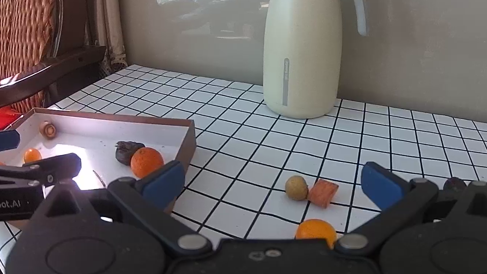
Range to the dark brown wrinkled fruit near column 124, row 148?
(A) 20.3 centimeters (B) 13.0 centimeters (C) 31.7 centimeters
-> C
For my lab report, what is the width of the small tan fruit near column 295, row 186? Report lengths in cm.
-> 2.5 centimeters
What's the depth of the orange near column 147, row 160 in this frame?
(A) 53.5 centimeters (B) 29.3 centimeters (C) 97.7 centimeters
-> B
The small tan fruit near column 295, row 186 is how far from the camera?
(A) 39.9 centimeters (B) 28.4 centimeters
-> B
